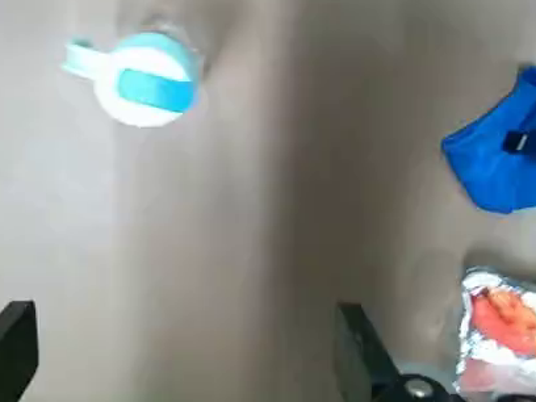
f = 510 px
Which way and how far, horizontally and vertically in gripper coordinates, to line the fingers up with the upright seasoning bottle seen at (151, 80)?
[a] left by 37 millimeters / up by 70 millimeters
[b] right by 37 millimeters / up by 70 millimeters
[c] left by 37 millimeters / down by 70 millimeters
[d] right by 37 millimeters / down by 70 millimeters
a
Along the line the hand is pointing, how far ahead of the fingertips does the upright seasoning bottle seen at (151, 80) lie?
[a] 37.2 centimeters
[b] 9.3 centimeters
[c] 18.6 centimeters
c
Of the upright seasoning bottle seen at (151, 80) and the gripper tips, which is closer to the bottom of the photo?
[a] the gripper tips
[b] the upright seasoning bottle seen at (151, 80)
a
